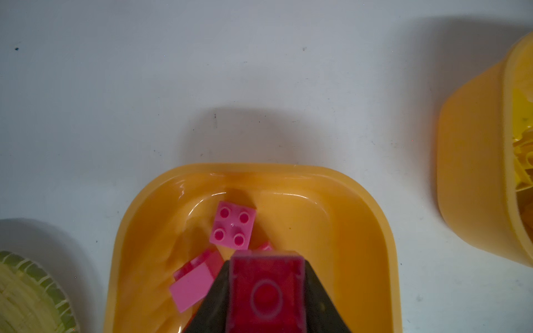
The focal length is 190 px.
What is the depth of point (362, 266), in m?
0.130
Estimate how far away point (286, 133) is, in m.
0.184
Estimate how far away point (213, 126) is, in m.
0.185
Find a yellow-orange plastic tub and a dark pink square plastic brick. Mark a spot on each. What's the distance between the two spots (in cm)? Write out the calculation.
Yellow-orange plastic tub: at (321, 217), depth: about 16.9 cm
Dark pink square plastic brick: at (267, 308), depth: about 7.3 cm
Gap across the image: about 5.0 cm
Depth gap = 16.9 - 7.3 = 9.6 cm
Straight-line distance = sqrt(gap across the image^2 + depth gap^2) = sqrt(5.0^2 + 9.6^2) = 10.8 cm
